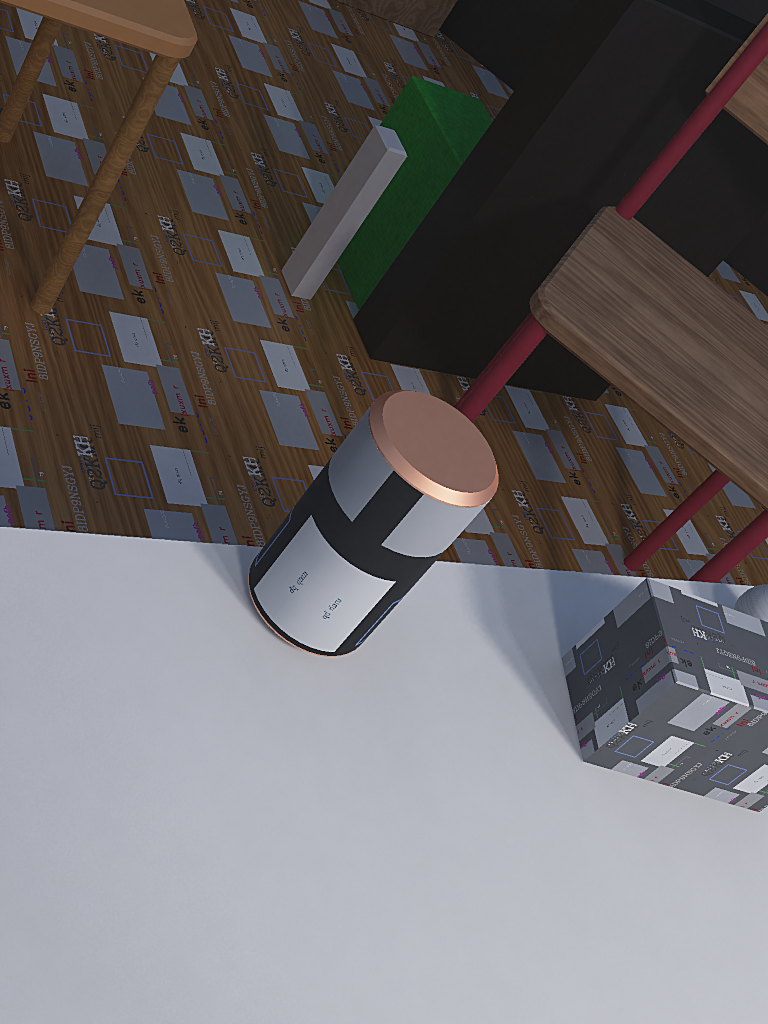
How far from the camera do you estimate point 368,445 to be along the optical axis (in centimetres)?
57.3

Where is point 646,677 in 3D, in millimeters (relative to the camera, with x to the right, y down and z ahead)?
(129, 81, 669)

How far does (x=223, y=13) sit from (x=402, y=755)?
2.459 metres

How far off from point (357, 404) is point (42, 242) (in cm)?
53.3

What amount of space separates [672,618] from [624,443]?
6.138ft

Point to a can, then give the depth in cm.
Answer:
(372, 522), 58.0 cm

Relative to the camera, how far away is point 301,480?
194.9 cm

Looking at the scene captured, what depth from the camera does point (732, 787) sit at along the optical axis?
0.722 meters

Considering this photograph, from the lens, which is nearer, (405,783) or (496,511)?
(405,783)

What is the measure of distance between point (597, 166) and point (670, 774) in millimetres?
1510

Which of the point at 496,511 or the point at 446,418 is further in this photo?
the point at 496,511

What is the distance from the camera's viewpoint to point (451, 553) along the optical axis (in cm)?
202.5

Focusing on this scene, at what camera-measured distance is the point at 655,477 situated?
249.9 cm

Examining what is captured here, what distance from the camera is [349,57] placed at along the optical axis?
297.6cm

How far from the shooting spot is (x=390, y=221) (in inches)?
89.29

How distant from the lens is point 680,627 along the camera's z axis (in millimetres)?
680

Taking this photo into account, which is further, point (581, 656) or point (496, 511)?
point (496, 511)

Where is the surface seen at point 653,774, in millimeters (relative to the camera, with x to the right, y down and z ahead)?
(140, 136, 707)
